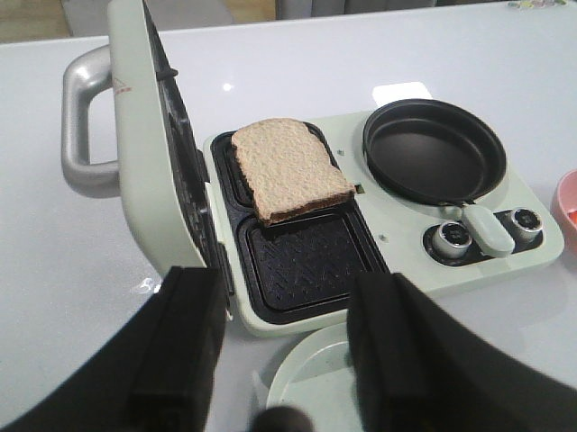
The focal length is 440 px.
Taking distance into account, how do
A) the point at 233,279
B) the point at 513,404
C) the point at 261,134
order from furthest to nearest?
the point at 261,134, the point at 233,279, the point at 513,404

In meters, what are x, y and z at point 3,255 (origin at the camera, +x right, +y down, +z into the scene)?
(-0.304, 0.063, 0.473)

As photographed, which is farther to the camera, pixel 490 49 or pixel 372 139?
pixel 490 49

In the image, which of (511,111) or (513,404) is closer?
(513,404)

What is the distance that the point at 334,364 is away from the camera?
419 millimetres

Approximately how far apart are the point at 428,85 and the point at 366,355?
27.54 inches

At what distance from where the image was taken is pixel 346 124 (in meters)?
0.554

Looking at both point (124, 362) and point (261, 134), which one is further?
point (261, 134)

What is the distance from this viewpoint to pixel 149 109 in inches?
10.92

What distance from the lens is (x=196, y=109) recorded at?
643 mm

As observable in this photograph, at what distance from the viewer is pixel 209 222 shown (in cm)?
39.9

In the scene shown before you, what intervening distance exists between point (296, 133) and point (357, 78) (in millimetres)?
260

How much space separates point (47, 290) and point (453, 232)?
41.0 cm

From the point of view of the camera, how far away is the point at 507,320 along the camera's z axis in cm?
46.8

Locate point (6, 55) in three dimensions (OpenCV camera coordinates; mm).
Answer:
(-439, -219, 692)

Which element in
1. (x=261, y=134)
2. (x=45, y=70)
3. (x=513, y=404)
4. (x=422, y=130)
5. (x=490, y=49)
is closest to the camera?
(x=513, y=404)

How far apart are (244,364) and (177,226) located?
22.8 cm

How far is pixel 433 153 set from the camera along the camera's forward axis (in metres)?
0.539

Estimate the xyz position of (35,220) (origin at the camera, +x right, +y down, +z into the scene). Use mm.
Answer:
(-287, 27, 505)

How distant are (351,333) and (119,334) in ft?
0.176

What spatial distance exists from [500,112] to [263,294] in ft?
1.660

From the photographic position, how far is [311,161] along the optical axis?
0.487m

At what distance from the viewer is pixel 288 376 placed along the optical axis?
0.405 m
